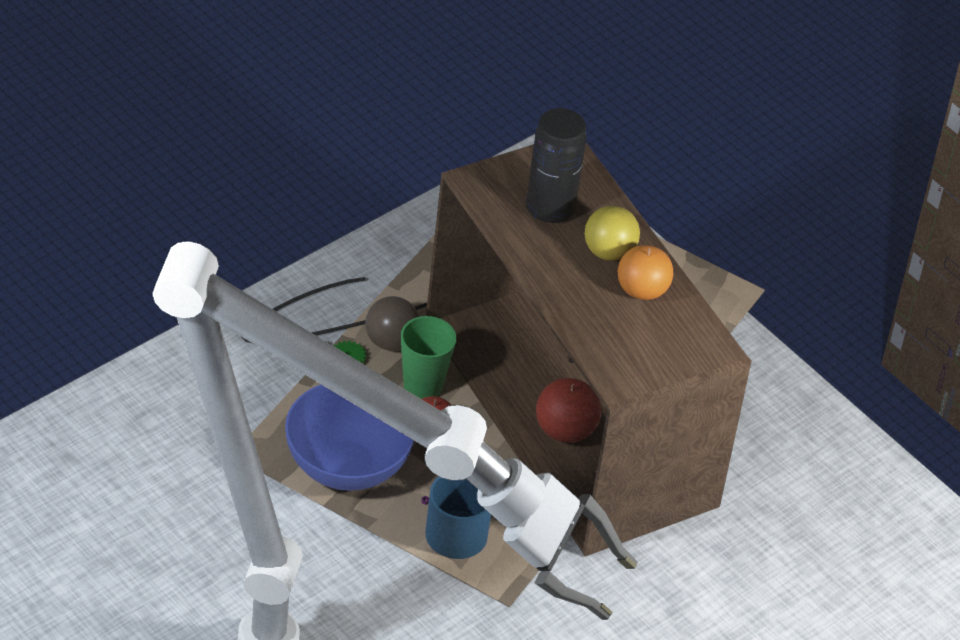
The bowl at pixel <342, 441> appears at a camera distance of 13.9 ft.
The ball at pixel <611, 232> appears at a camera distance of 13.4 ft.
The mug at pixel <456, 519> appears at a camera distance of 13.4 ft.
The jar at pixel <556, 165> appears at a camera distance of 13.4 ft.
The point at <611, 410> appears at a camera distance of 13.0 ft.
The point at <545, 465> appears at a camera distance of 13.9 ft.
